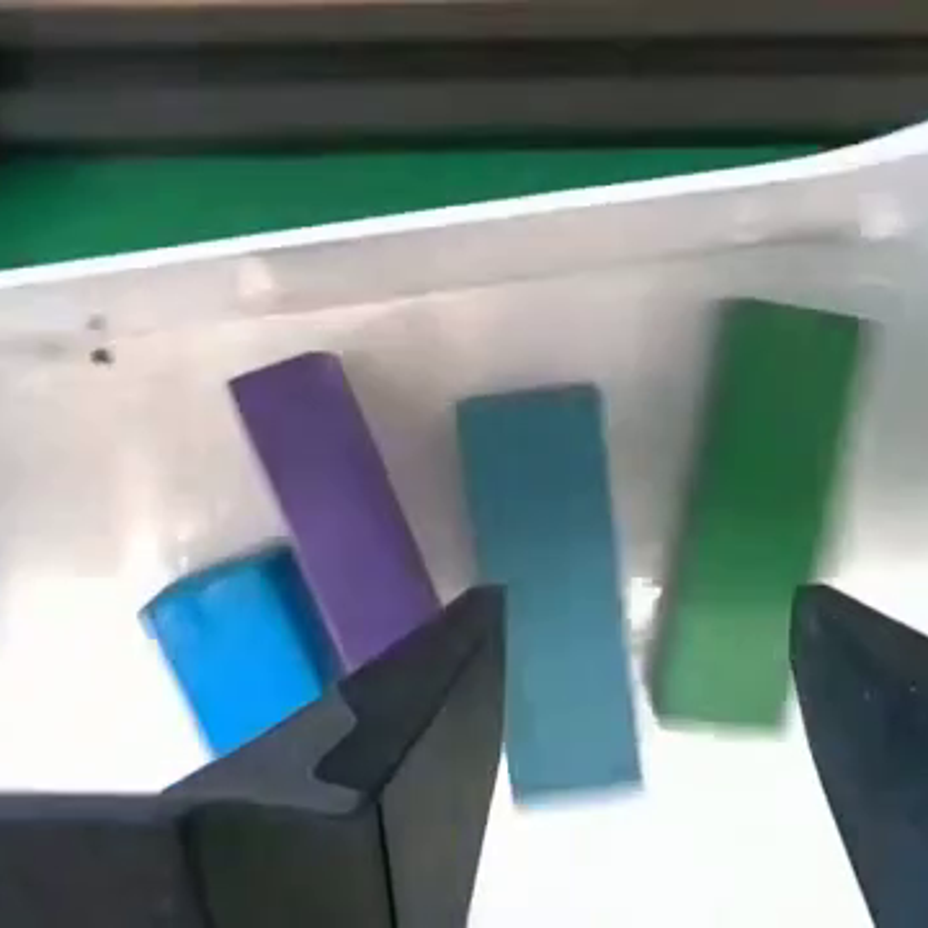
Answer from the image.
Measured against the purple bar seen at (333, 506), the green bar seen at (751, 506) falls to the right in the image.
For the short blue block seen at (238, 648) to end up where the purple bar seen at (333, 506) is, the camera-frame move is 0.020 metres right, 0.025 metres up and 0.011 metres back.
Since the short blue block seen at (238, 648) won't move, the teal bar seen at (550, 614) must go to the left in the image to meet it.
Toward the green bar seen at (751, 506), the short blue block seen at (238, 648) must move in the image in this vertical direction: up.
